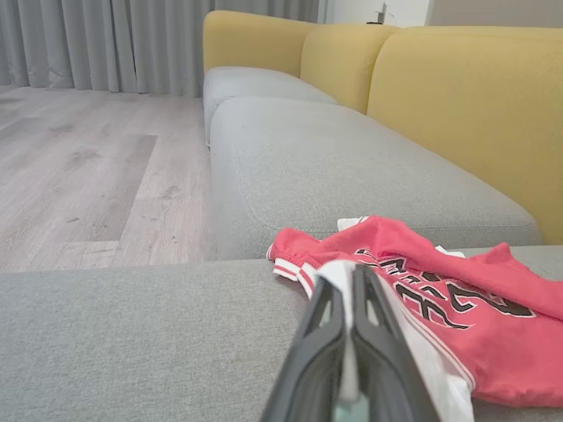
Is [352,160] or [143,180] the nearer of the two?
[352,160]

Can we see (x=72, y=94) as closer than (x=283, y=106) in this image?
No

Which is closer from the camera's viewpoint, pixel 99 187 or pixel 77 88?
pixel 99 187

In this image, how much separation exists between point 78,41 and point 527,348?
3.585 metres

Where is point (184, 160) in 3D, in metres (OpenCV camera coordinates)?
(-0.424, -0.223, 1.870)

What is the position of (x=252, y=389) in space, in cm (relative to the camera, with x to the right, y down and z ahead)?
(-1.8, 10.8, 22.9)

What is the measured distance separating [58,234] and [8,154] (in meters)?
0.832

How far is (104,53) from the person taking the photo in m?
3.213

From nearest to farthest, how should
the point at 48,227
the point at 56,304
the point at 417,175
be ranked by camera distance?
the point at 56,304 → the point at 417,175 → the point at 48,227

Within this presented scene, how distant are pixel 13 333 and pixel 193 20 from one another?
3381mm

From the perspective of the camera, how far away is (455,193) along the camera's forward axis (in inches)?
26.22

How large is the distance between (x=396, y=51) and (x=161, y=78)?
2.457 meters

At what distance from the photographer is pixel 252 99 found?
1.412m

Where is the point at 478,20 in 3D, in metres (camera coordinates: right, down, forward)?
(0.716, -0.701, 1.360)

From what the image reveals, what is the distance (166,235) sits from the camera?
1205 millimetres

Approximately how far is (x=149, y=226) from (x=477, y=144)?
0.961 meters

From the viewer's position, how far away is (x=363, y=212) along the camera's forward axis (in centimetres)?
58.4

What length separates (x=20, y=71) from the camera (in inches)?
123.66

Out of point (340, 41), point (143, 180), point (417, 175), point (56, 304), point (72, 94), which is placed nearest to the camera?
point (56, 304)

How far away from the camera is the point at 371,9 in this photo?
2311 millimetres

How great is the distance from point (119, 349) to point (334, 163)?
1.799 ft

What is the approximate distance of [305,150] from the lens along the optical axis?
80.3cm

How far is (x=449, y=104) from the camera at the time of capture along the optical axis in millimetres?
1020
